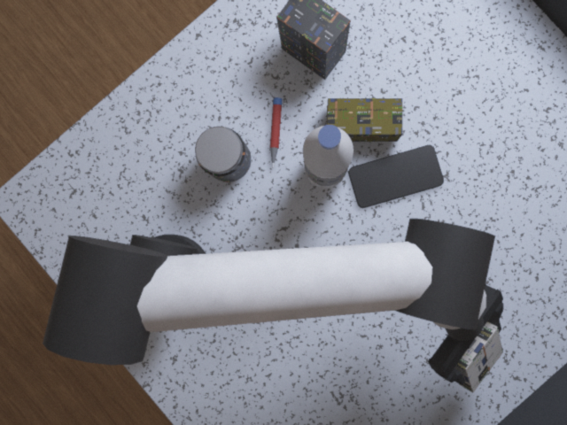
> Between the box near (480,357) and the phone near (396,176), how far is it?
34.6 cm
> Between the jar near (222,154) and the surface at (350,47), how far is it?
32.6 cm
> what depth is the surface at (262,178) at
105.1 cm
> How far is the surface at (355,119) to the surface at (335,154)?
19.2 cm
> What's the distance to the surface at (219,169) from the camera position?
93.9 cm
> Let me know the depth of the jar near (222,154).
94.0 cm
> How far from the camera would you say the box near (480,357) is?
84.4 cm
